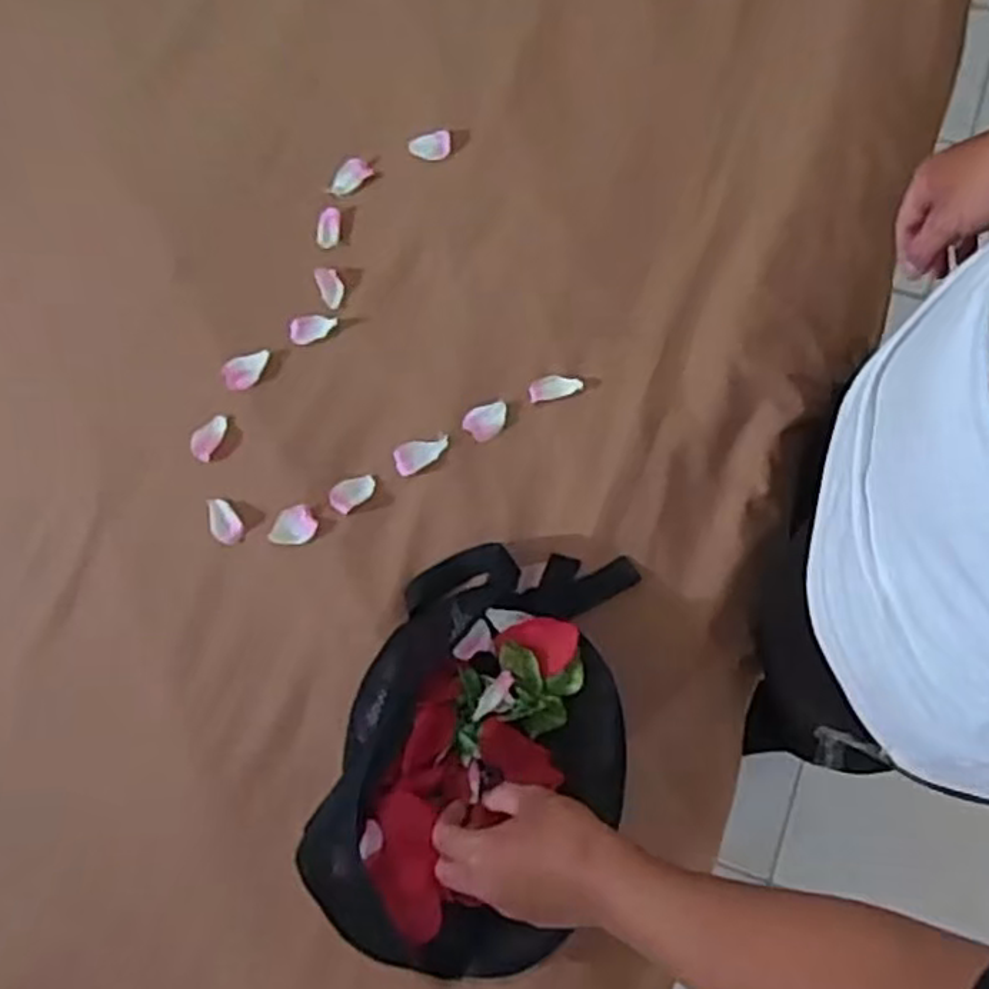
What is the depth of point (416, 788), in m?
0.63
